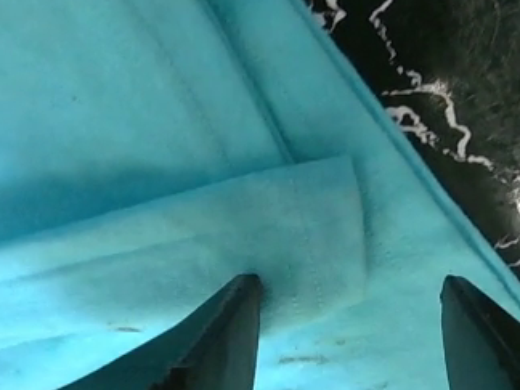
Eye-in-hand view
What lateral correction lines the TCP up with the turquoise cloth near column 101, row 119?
5.2 centimeters left
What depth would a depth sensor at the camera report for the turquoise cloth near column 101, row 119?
13.2 centimeters
